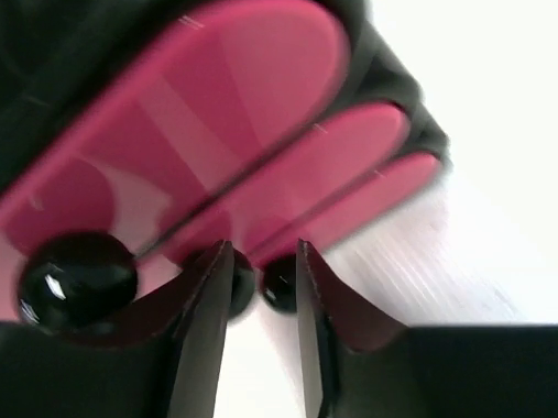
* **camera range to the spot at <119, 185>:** 0.10 metres
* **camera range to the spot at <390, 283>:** 0.22 metres
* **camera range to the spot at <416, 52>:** 0.23 metres
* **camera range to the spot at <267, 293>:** 0.21 metres
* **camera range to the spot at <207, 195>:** 0.13 metres
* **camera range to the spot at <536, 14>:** 0.21 metres
